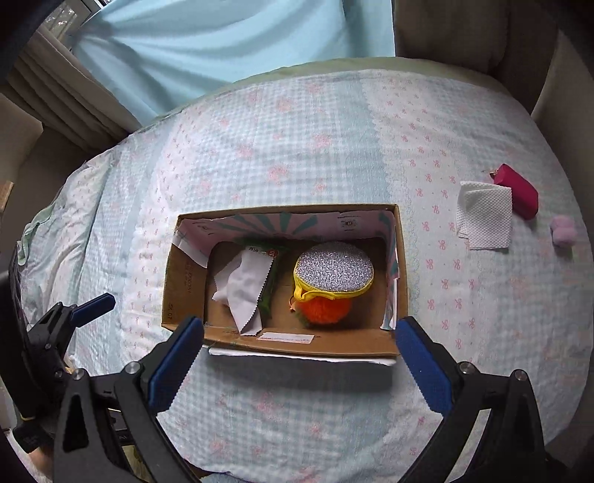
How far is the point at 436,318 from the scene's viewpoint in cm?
28.1

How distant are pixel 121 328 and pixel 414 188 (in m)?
0.714

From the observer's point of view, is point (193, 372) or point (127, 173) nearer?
point (193, 372)

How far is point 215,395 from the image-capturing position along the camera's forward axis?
0.324m

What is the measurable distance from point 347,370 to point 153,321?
39.6 centimetres

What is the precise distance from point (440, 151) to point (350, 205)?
26.6 cm

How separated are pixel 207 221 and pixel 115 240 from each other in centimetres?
45.4

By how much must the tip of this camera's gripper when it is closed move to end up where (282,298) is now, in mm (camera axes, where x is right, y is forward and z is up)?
(-24, 220, -31)

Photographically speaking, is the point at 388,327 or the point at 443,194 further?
the point at 443,194

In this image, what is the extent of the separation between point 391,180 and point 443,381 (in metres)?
0.358

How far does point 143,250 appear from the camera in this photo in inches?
18.32

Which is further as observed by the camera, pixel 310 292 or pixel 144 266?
pixel 144 266

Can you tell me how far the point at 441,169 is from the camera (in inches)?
13.03

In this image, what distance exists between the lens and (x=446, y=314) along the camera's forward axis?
278mm

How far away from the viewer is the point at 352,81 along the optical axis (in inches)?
17.15

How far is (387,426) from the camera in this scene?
0.247 metres

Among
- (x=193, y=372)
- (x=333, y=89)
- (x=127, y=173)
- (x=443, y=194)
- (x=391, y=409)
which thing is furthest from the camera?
(x=127, y=173)

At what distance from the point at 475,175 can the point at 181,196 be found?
0.624 meters

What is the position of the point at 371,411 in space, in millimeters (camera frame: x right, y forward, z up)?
(108, 263, -230)

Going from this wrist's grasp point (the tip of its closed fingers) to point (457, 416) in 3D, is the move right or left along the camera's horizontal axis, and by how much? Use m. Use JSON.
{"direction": "right", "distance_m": 0.050}

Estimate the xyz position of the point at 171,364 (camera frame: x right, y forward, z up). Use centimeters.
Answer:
(-5.2, 7.6, -4.6)

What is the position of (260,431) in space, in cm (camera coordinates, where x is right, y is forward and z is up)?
(-6.2, 28.9, -29.1)

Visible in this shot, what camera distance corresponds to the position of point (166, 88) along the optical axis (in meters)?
0.736

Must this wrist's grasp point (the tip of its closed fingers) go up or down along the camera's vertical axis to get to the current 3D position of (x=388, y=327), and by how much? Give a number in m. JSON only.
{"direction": "down", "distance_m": 0.056}

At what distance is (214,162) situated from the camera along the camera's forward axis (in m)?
0.473

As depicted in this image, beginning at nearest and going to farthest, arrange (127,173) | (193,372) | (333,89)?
(193,372) → (333,89) → (127,173)

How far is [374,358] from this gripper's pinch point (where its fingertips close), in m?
0.132
